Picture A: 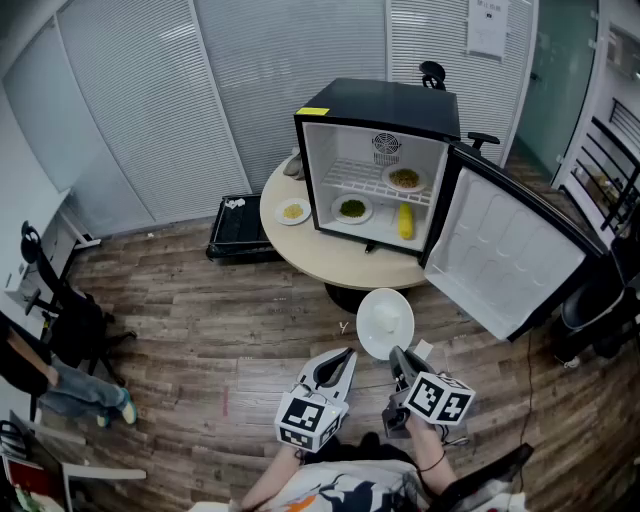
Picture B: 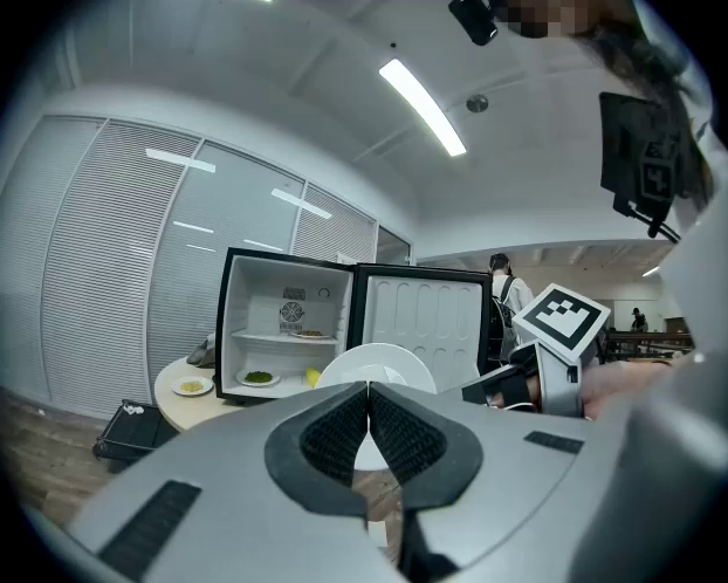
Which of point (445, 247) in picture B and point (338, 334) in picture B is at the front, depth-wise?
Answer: Point (338, 334) in picture B.
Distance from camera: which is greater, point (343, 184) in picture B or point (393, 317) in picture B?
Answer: Point (343, 184) in picture B.
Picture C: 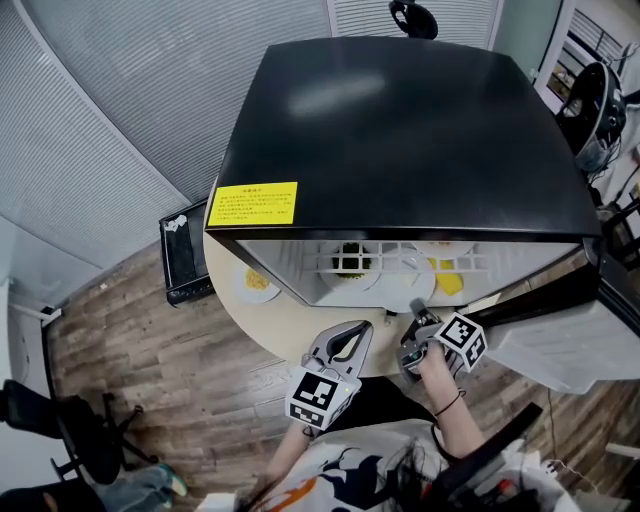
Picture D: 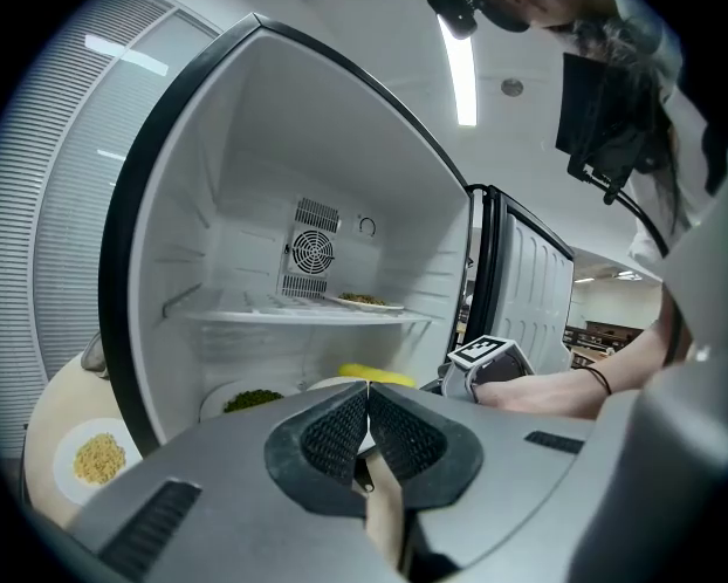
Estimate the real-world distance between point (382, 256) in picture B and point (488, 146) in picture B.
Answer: 245 centimeters.
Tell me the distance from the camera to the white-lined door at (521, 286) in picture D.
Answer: 29 centimeters.
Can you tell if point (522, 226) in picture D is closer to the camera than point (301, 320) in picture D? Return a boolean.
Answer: False
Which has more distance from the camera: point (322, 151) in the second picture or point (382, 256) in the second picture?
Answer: Point (382, 256) in the second picture.
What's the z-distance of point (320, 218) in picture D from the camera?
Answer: 33 centimeters.
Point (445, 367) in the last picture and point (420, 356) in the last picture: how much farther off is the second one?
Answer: 13 centimeters.
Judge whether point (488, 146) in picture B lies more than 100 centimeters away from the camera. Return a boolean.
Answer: True
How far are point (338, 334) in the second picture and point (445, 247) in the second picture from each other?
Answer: 274 centimeters.
